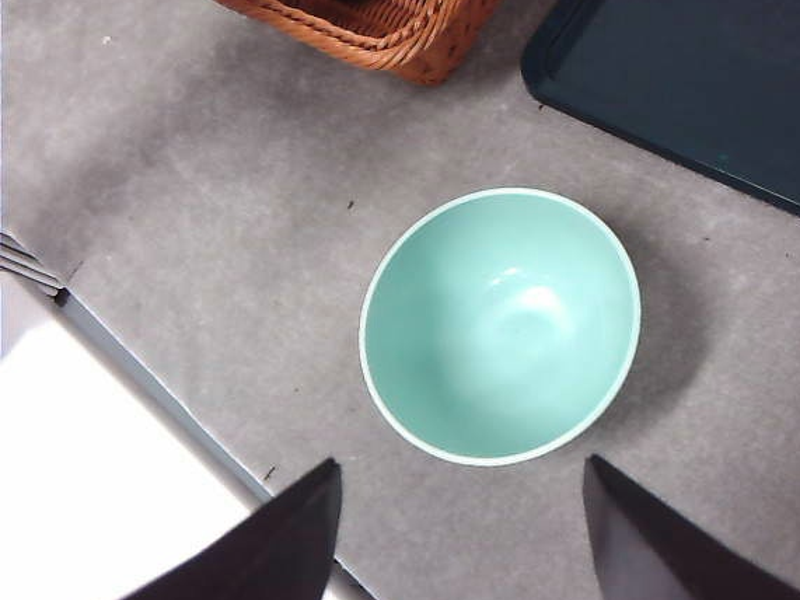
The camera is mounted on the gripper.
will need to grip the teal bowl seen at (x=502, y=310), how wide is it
about 11.8 centimeters
